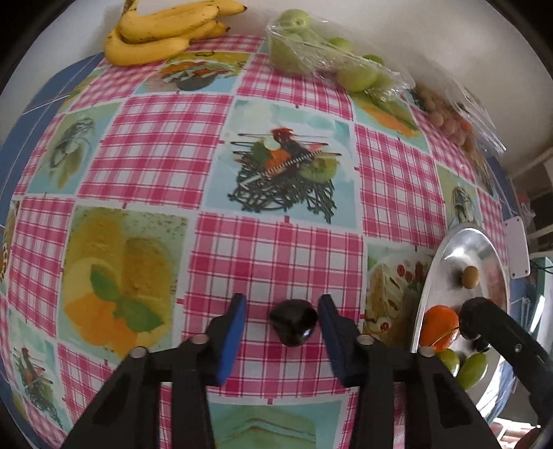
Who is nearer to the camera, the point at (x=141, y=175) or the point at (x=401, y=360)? The point at (x=401, y=360) is nearer.
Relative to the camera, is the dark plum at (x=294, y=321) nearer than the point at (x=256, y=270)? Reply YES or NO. YES.
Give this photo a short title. Gripper above a fruit-patterned tablecloth
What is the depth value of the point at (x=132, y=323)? Roughly 11.2 cm.
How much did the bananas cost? The photo doesn't show what the bananas cost, so I can't tell.
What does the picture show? A black gripper reaches over a small dark round object on a fruit-patterned tablecloth, with bananas, bagged green fruit and a bowl of fruit around the edges.
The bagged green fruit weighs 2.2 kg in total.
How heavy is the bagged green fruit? 2.2 kg
